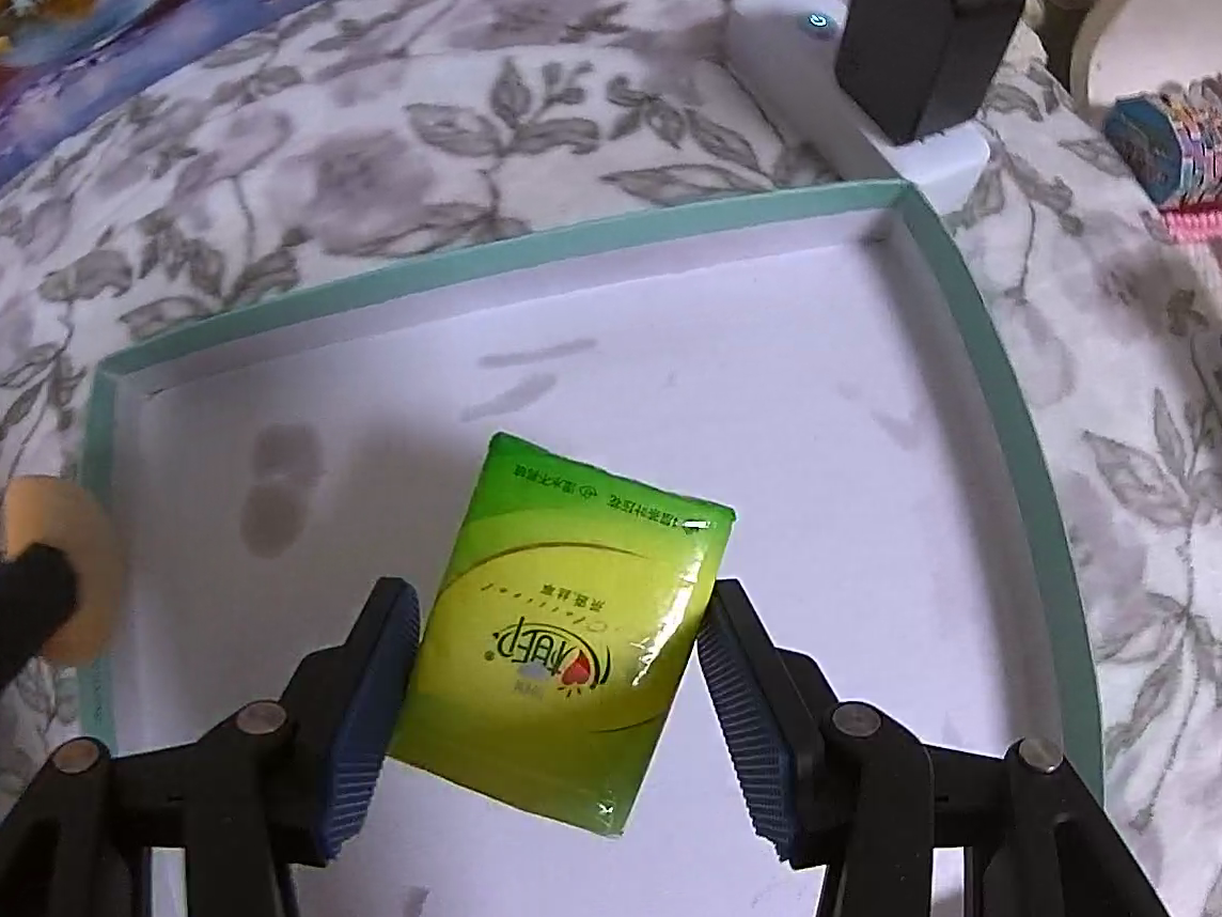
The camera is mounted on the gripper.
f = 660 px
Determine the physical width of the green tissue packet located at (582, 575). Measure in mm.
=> About 44 mm.
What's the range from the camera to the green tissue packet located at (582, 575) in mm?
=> About 109 mm.
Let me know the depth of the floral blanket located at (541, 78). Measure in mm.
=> About 253 mm.
